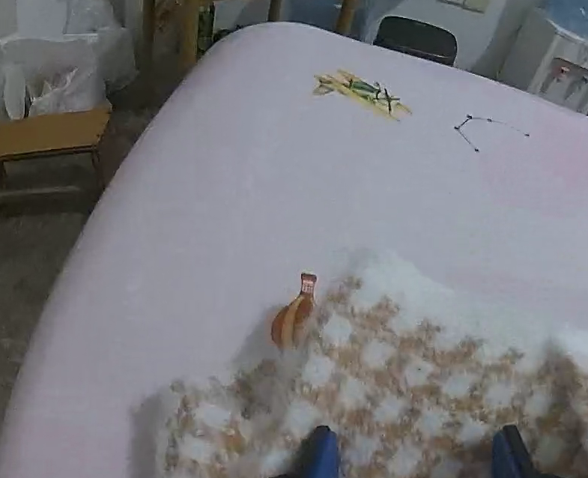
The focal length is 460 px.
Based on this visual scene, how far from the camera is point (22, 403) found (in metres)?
0.144

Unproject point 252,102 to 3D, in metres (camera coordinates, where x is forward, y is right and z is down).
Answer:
(0.279, -0.029, -0.085)

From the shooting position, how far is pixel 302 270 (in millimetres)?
191

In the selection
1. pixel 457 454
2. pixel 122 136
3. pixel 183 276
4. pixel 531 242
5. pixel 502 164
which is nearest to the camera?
pixel 457 454

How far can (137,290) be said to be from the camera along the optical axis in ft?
0.580

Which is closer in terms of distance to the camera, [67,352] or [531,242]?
[67,352]

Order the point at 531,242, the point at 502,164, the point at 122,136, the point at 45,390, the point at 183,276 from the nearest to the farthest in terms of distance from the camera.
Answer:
the point at 45,390 → the point at 183,276 → the point at 531,242 → the point at 502,164 → the point at 122,136

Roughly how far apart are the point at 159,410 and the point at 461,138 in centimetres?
24.5

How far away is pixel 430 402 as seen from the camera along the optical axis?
0.109 meters

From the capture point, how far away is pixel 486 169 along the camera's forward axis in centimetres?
26.7

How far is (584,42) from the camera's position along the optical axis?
1.125 meters

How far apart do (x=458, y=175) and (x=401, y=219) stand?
0.062 m

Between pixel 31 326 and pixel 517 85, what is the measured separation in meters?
1.501

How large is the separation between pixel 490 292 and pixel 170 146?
0.180m

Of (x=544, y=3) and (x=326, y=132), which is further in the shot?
(x=544, y=3)

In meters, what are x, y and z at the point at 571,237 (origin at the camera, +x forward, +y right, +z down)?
(0.235, 0.160, -0.006)

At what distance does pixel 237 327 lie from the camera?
0.169m

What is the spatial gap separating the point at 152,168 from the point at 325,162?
3.56 inches

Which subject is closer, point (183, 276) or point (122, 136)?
point (183, 276)

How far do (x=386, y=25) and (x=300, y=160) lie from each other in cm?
121.6

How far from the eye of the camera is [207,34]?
54.98 inches

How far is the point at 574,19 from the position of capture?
113.3 cm

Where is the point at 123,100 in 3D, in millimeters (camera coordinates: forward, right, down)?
(1170, -478, -389)
